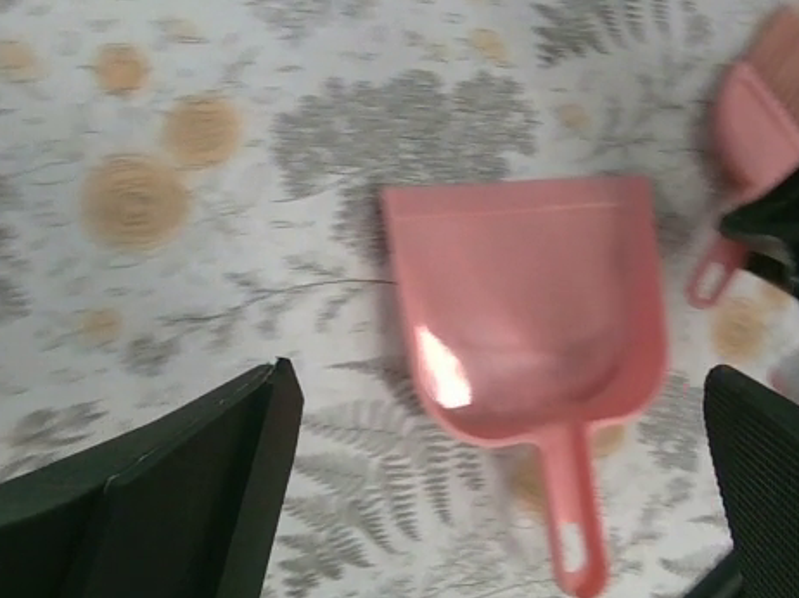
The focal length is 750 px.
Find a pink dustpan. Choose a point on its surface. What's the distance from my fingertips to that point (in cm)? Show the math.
Where the fingertips would meet: at (495, 374), depth ~ 14.9 cm
Pink dustpan: at (526, 265), depth ~ 38.2 cm
Ahead = object depth - fingertip depth = 38.2 - 14.9 = 23.3 cm
Right of the fingertips ~ 1.2 cm
Down from the fingertips ~ -2.7 cm
Total distance = sqrt(ahead**2 + right**2 + down**2) = sqrt(23.3**2 + 1.2**2 + (-2.7)**2) = 23.5 cm
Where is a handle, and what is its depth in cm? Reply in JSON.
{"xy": [576, 528], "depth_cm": 36.2}
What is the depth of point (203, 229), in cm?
31.8
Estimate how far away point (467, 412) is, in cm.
36.8
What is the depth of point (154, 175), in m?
0.309
